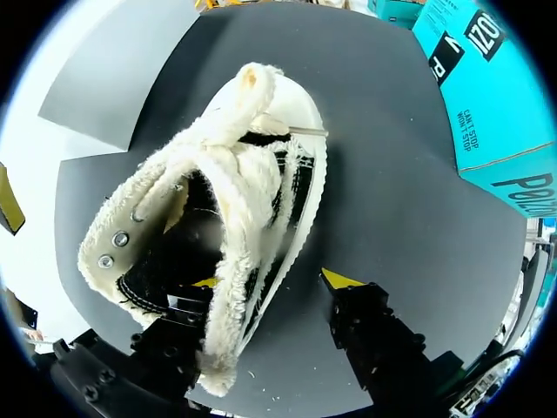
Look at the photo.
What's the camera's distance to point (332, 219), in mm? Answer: Roughly 138 mm.
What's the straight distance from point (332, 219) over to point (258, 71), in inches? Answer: Roughly 4.4 in.
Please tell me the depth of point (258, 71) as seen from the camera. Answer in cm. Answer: Roughly 6.2 cm.
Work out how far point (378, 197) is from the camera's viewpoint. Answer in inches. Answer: Roughly 5.3 in.
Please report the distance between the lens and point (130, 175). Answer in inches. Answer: Roughly 6.2 in.
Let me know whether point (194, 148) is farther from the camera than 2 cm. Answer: Yep.
